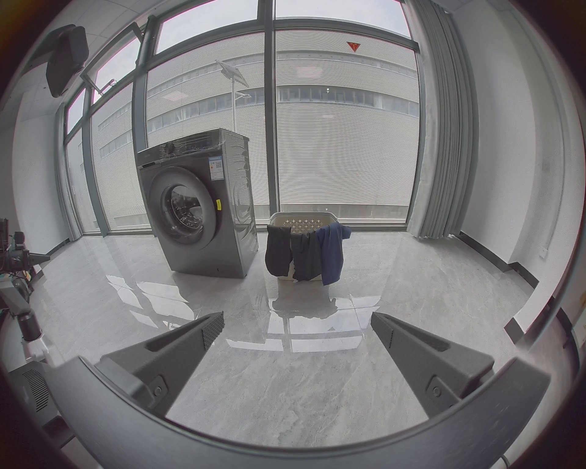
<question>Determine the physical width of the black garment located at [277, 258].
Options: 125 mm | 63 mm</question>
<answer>125 mm</answer>
